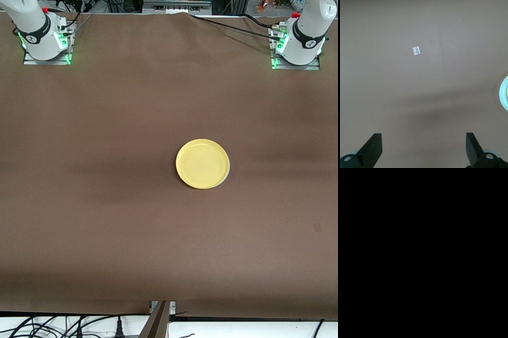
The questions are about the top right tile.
sideways and vertical correction to aim the gripper at the small pale scrap at column 416, row 50?
Options: 2.1 in left, 5.8 in down | 2.1 in right, 5.8 in down | 2.1 in right, 5.8 in up | 2.1 in left, 5.8 in up
Answer:
2.1 in left, 5.8 in up
What's the depth of the small pale scrap at column 416, row 50 in this frame?
Options: 20.9 in | 5.1 in | 10.3 in
Answer:
20.9 in
